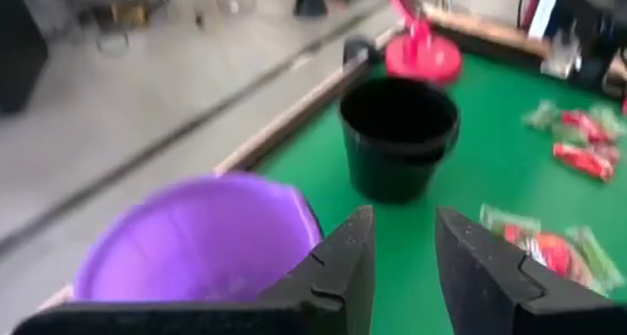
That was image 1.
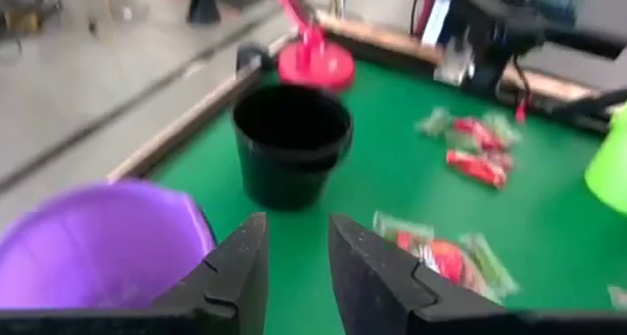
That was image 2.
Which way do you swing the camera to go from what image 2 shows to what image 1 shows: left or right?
Left.
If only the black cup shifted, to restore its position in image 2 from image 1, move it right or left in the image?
Left.
